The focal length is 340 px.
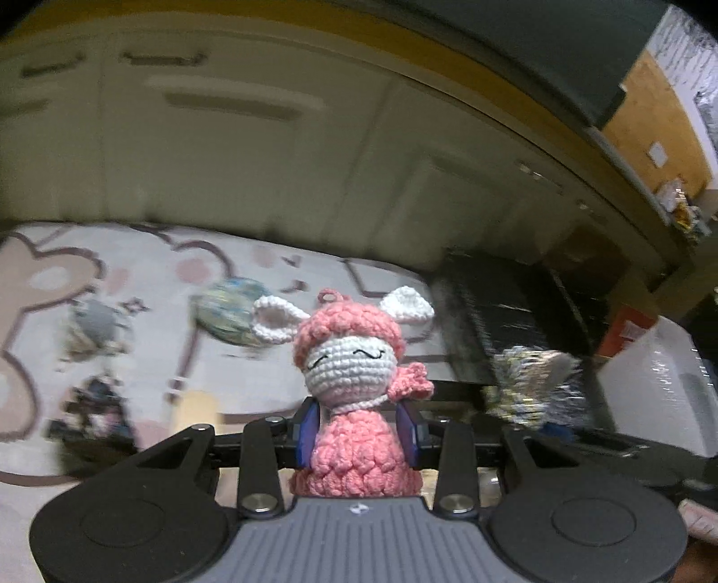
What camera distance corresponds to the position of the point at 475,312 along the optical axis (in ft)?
1.489

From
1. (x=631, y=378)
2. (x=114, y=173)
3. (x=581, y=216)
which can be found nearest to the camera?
(x=114, y=173)

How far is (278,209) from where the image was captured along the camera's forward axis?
445mm

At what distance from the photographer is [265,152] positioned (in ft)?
1.208

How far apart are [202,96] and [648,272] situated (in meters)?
1.100

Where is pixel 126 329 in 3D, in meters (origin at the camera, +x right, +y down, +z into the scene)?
(-0.266, 0.000, 0.314)

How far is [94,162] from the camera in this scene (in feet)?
0.992

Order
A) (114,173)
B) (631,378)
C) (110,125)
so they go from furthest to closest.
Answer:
(631,378), (114,173), (110,125)

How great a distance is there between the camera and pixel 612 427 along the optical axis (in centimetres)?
42.0

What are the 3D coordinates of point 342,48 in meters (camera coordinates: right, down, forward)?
(-0.020, -0.295, 0.262)

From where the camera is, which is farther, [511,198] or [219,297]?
[511,198]

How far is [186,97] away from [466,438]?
42.3 centimetres

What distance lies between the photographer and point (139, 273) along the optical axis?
361 millimetres

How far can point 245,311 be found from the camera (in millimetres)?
363

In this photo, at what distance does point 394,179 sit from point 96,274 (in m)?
0.423

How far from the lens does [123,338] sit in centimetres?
30.5

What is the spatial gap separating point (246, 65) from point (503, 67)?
0.285 metres

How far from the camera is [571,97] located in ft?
0.947

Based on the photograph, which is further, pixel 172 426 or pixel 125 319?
pixel 125 319

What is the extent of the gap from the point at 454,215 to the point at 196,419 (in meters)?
0.455

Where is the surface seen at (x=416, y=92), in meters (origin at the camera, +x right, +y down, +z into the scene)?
(0.066, -0.282, 0.324)

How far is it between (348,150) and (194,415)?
13.92 inches

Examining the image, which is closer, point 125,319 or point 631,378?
point 125,319
